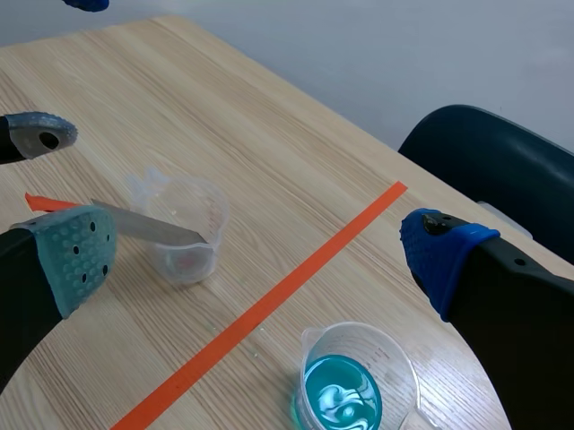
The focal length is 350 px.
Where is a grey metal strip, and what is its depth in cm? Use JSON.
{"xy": [148, 227], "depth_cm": 32.1}
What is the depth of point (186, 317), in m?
0.363
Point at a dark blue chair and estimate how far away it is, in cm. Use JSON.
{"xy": [502, 165], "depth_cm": 57.9}
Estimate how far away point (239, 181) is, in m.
0.503
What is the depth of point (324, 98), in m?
1.048
